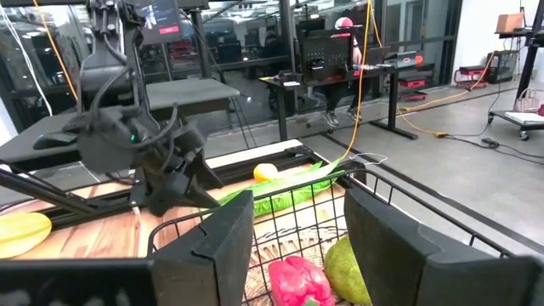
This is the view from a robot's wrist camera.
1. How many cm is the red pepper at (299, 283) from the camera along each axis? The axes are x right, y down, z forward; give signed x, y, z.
(2.4, 14.2, 29.7)
